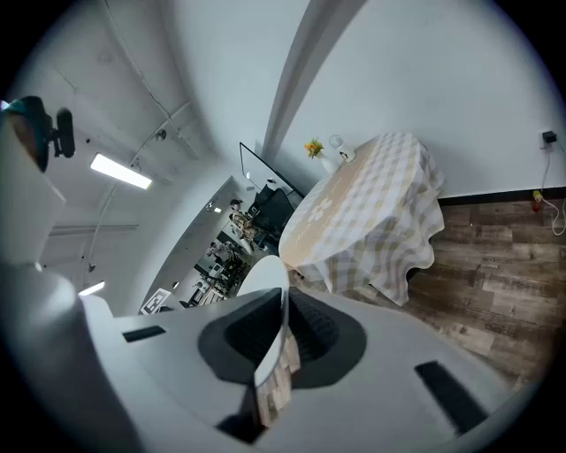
Input: Which has more distance from the camera: the spot at pixel (323,163) or the spot at pixel (214,258)?
Output: the spot at pixel (214,258)
Input: Give me the depth of the spot at pixel (256,183). (Unit: cm)
Output: 252 centimetres
Input: Between the spot at pixel (399,252) and the spot at pixel (265,144), which is at greater depth?
Output: the spot at pixel (265,144)
Input: How far off is the spot at pixel (325,142) from whoever took this picture, in cm?
Output: 107 centimetres
Input: From where this photo was taken, how far away is the spot at pixel (206,218), in cm?
Output: 409 centimetres
